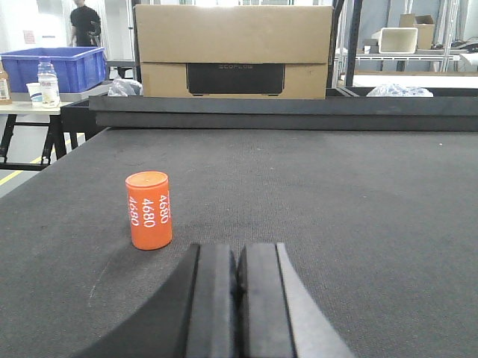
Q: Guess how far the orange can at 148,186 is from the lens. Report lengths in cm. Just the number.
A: 39.7
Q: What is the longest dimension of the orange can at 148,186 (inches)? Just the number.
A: 3.5
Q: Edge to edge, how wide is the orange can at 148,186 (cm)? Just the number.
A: 4.4
